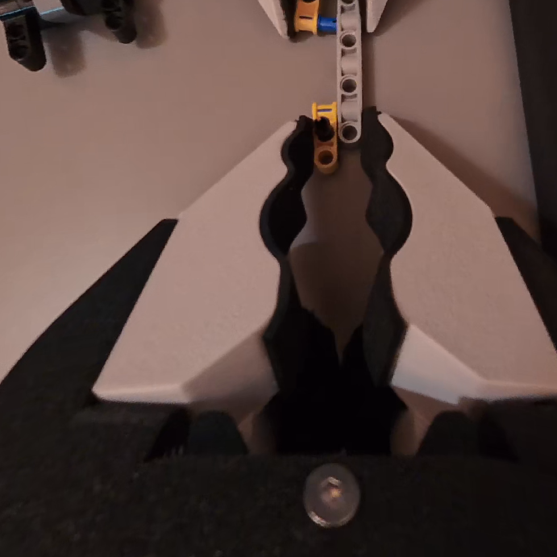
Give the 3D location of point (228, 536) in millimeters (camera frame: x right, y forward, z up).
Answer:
(-4, 55, -25)

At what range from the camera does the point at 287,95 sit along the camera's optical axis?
0.147 meters

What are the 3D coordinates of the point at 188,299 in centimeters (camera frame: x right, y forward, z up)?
(-1.4, 8.3, -0.2)

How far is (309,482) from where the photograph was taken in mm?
57

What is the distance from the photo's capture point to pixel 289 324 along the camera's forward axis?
0.256ft

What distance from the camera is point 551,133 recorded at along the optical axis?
0.120m

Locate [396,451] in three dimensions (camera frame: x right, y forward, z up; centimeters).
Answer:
(3.5, 14.1, -4.6)

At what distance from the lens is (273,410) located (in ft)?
0.483

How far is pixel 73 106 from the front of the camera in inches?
6.37

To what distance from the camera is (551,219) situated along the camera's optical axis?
0.124 m

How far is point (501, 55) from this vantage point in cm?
13.3

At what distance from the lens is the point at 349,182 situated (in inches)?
5.66
